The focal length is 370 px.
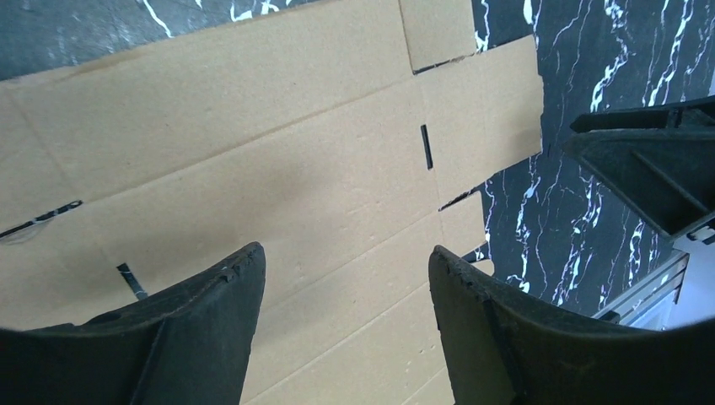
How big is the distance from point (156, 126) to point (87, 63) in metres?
0.031

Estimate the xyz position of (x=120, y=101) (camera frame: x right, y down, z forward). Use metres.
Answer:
(-0.091, -0.041, 0.143)

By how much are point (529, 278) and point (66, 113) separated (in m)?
0.355

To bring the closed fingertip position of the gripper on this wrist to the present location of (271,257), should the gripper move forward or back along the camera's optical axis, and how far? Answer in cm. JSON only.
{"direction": "forward", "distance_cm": 4.5}

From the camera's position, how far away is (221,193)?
0.173 meters

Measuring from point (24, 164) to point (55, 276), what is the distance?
0.046 meters

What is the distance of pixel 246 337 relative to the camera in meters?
0.123

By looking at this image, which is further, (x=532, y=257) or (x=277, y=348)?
(x=532, y=257)

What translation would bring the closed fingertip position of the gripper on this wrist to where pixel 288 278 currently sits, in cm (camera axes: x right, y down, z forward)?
(-3.2, 2.3, 5.4)

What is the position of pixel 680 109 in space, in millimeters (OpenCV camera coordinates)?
(214, -63, 234)

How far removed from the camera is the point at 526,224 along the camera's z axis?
12.23 inches

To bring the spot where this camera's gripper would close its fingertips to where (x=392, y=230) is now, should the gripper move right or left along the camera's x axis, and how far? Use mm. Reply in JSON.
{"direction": "right", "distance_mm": 29}

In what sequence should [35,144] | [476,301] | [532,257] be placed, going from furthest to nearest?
[532,257] > [35,144] > [476,301]

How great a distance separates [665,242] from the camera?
1.634 ft

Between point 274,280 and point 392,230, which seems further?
point 392,230

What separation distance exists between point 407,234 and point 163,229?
14.5 cm

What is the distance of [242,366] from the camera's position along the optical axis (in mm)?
119

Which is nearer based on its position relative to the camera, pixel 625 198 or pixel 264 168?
pixel 264 168

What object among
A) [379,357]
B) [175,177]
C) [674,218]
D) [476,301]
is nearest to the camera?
[476,301]

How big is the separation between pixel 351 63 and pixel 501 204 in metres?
0.169

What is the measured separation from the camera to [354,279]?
0.748 feet

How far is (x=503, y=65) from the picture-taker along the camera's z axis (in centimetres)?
24.6

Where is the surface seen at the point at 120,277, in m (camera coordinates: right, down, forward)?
(-0.102, 0.031, 0.160)

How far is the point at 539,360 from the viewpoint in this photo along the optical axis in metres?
0.062

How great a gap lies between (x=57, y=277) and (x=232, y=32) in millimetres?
126

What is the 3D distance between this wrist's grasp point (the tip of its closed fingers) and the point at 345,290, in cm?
8.5

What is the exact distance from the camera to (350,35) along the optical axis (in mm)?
185
